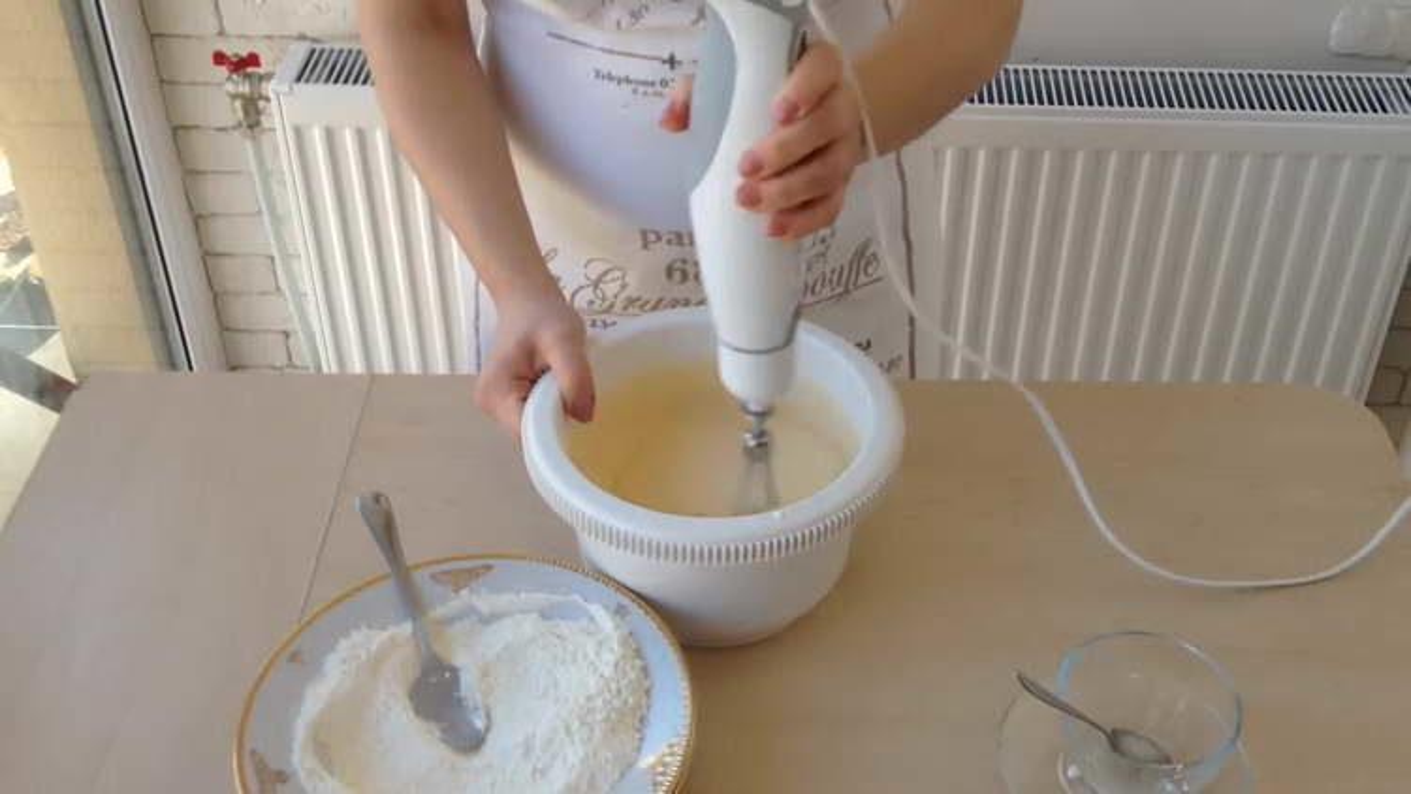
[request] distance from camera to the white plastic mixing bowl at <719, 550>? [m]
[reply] 1.381 m.
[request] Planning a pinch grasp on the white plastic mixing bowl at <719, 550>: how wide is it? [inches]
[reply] 8.7 in.
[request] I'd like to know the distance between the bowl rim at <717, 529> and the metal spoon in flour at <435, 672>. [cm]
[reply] 20.9 cm.
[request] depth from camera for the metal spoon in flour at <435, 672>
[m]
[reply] 1.425 m.
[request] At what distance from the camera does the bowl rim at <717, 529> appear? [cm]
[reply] 137.8 cm.
